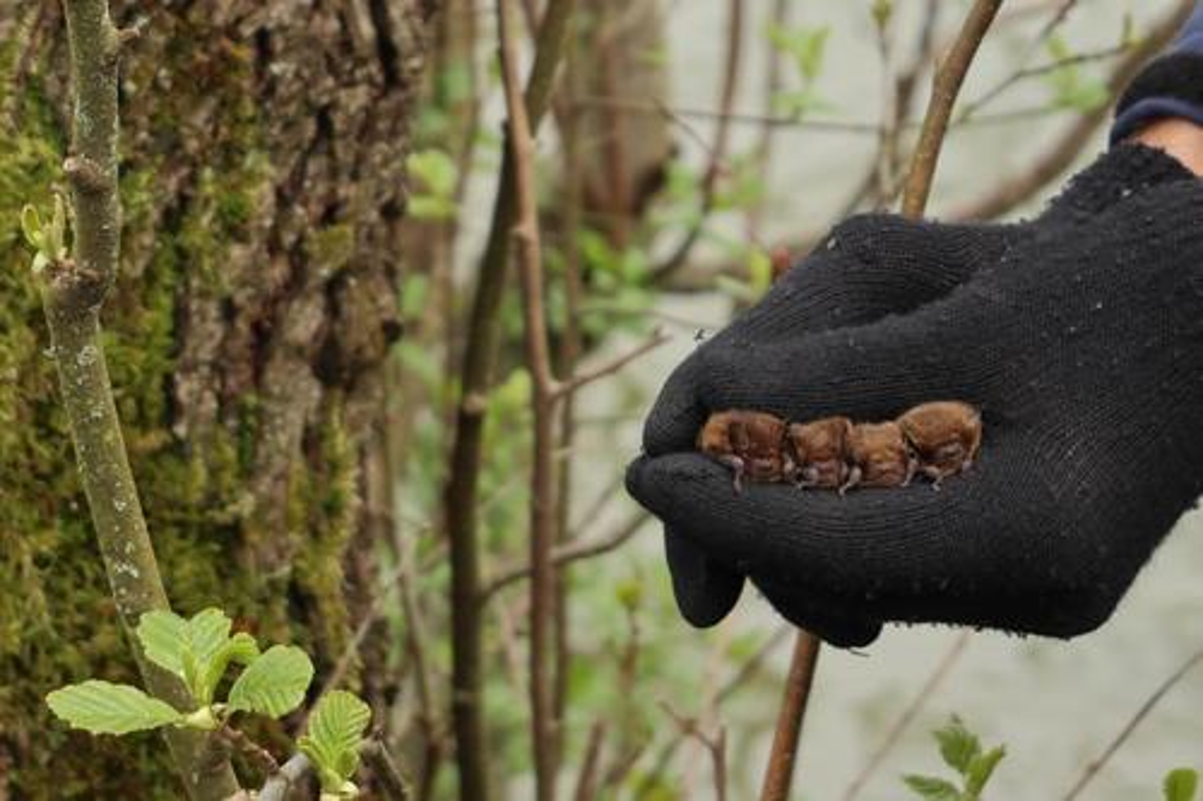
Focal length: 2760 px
The range from the camera to the green leaf seen at (x=109, y=708) is 0.663 m.
The range from the camera to the surface at (x=941, y=470) is 0.752 m.
The range from the camera to the surface at (x=886, y=441) is 0.750 m.
The range from the camera to the surface at (x=1, y=37) is 0.816 m.
The range from the camera to the surface at (x=44, y=643) is 0.830 m.
Measured point to point, the green leaf seen at (x=109, y=708) and the surface at (x=941, y=470) are 0.235 m apart.
From the surface at (x=44, y=643) to the surface at (x=1, y=37) it is 0.181 m.
